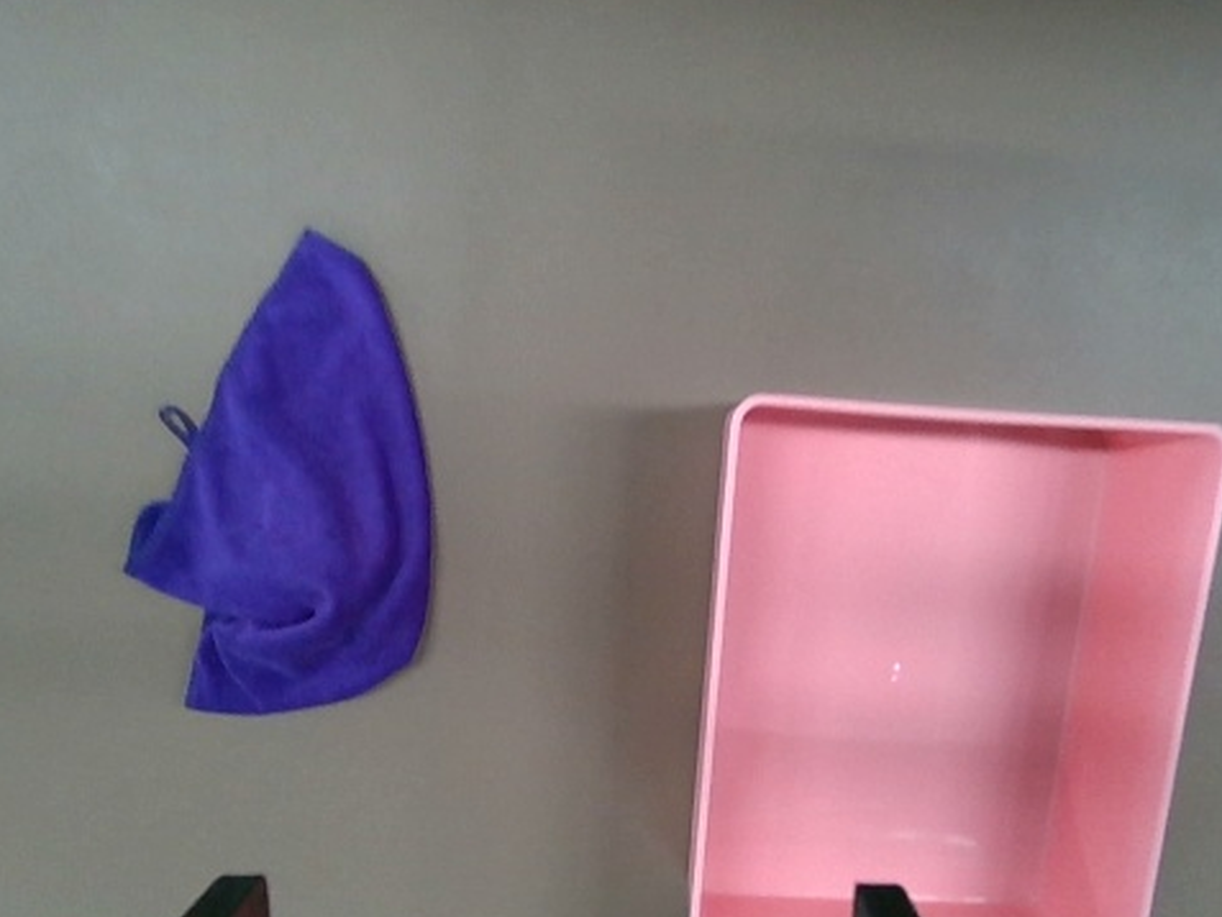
If the camera pans left, will the pink bin at 956,613 drift toward the middle of the frame?
no
Swinging the camera right or left: which one points it more away from the cloth at 290,531?
right
